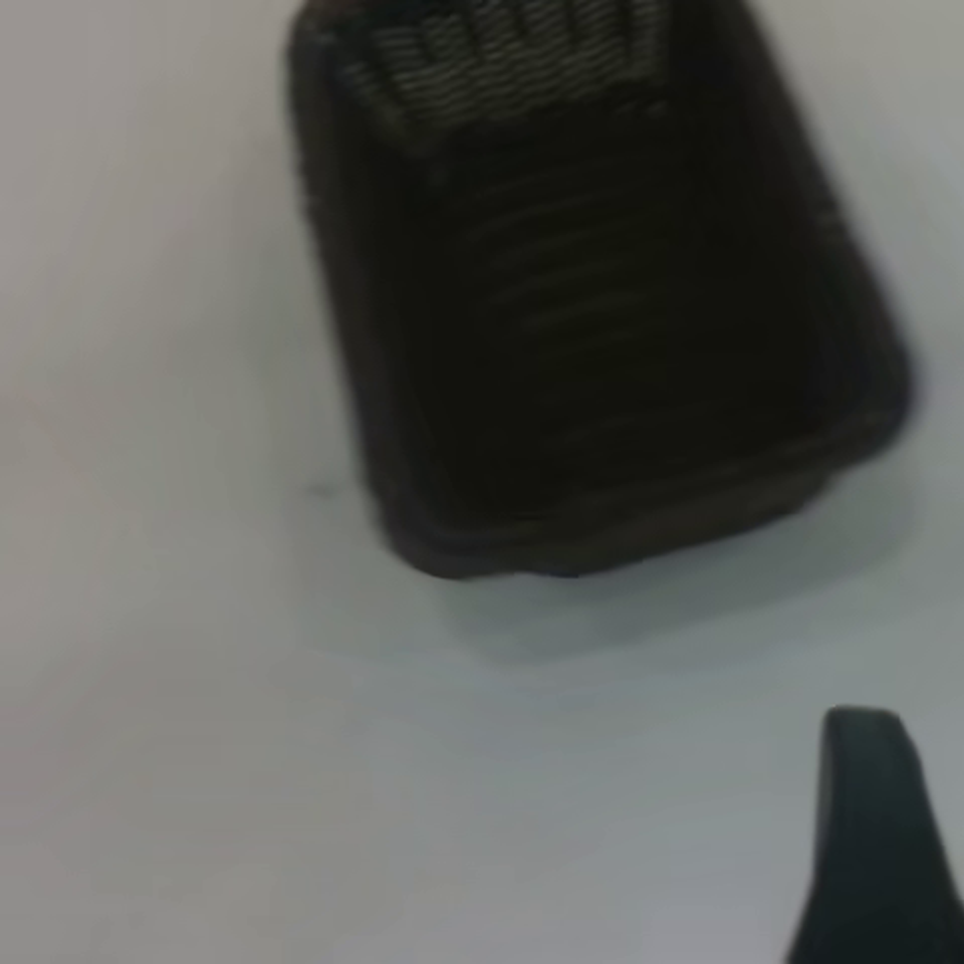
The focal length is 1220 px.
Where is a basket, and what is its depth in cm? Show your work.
Location: (402, 503)
Opposite edges: (333, 313), (837, 201)
Apparent size = √((837 - 333)² + (313 - 201)²) = 516 px
Actual size ≈ 19.1 cm
Depth = focal length × actual size / apparent size = 1220 × 19.1 / 516 = 45.2 cm
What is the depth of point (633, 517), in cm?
40.4
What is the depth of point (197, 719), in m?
0.49
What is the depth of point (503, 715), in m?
0.48
